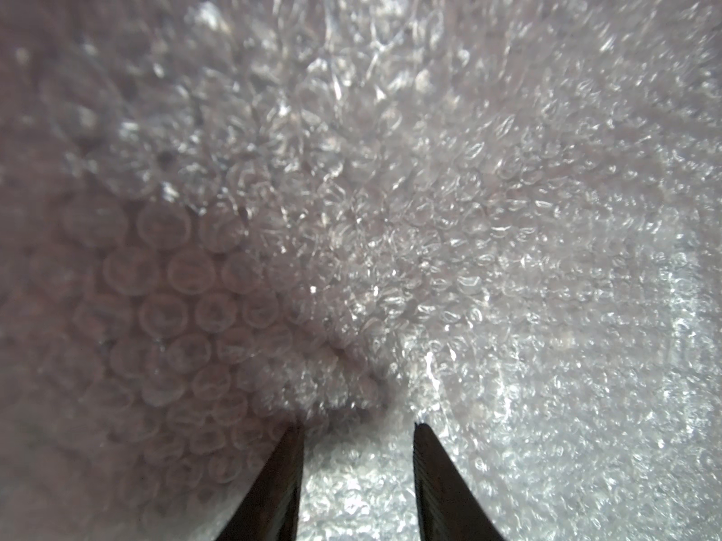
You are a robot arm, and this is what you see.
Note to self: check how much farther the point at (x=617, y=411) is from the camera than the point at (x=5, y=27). approximately 8.6cm
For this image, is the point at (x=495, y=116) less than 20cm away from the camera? yes
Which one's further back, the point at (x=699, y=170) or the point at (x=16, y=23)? the point at (x=699, y=170)
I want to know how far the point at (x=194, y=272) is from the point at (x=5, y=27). approximately 5.7cm
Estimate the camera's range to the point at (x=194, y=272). approximately 7.8cm
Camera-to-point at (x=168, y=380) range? approximately 8.0cm
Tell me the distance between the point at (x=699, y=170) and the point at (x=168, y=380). approximately 21.8cm
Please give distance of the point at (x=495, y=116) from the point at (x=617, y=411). approximately 14.2cm
